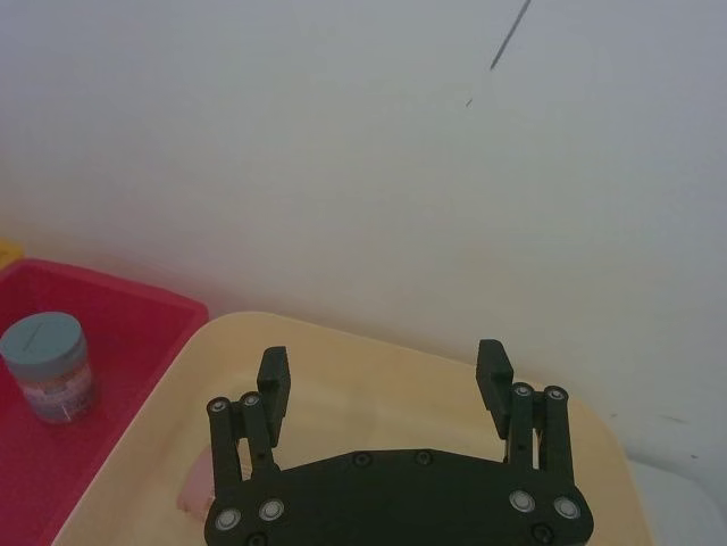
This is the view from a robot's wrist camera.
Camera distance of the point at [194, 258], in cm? 41.3 cm
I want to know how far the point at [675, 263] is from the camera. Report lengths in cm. 31.8 cm
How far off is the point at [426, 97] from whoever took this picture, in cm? 28.7 cm
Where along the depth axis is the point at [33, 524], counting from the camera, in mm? 298 mm
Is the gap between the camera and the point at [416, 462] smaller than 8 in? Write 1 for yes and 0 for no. 1
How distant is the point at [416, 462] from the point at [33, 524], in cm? 32.4 cm
